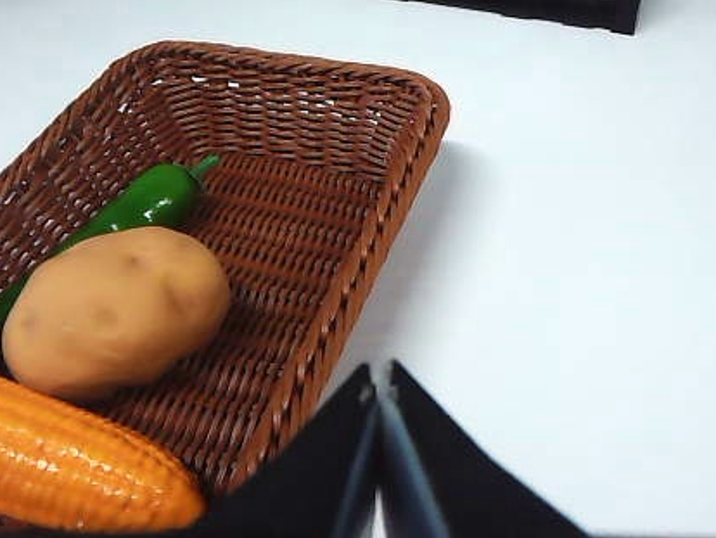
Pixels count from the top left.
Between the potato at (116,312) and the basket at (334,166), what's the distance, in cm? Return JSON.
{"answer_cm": 16.7}
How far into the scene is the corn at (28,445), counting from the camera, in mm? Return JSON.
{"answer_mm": 284}
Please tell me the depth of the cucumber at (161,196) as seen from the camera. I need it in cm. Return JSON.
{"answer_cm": 38.2}
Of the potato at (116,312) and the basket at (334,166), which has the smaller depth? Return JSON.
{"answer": "potato"}
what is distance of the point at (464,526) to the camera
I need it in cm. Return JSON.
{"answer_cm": 8.1}
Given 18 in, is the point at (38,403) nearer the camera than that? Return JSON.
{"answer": true}
